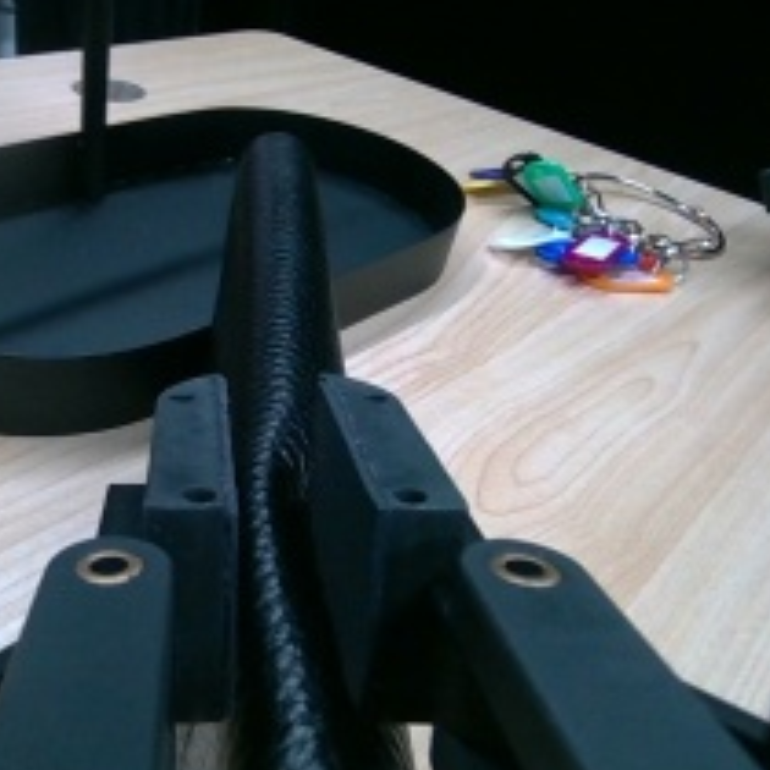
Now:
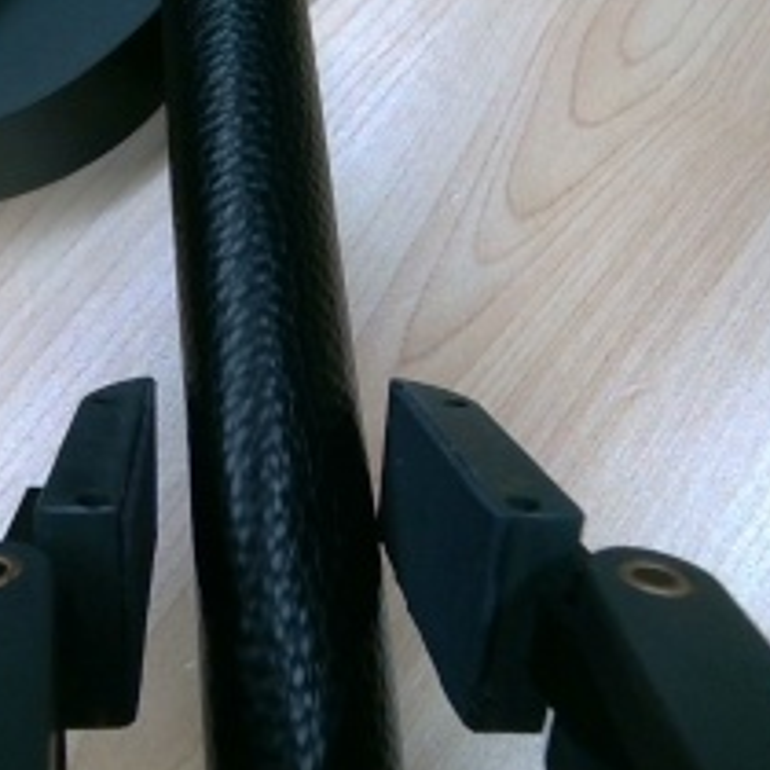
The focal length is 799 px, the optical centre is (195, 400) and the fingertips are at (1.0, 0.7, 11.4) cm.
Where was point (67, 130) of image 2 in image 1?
[92, 395]
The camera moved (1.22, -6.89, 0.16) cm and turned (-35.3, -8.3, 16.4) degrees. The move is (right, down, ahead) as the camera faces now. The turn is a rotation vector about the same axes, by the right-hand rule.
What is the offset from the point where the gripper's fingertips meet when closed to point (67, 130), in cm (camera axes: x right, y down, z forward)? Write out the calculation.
Match in image 1: (92, 395)
Lens distortion: small
Without the rotation = (92, 395) rotated by (35.3, 8.3, -16.4) degrees = (122, -141)
Shift in y = -141 − 130 = -271 px
Pixels from centre = -141 − 400 = -541 px
Depth = (focal length × move down − pixels from centre × move ahead) / shift = (799 × (-6.89) − (-541) × 0.16) / (-271) = (-5505.11 − (-86.56)) / (-271) = -5418.55 / (-271) = 20.0 cm
Right of the camera = (x − centre x) × depth / focal length = (67 − 195) × 20.0 / 799 = -3.2 cm
Down from the camera = (y − centre y) × depth / focal length = (130 − 400) × 20.0 / 799 = -6.8 cm
Offset = (right, down, depth) − fingertips = (-3.2, -6.8, 20.0) − (1.0, 0.7, 11.4) = (-4.2, -7.5, 8.6) cm
Would closing now pinch that exact spot? no
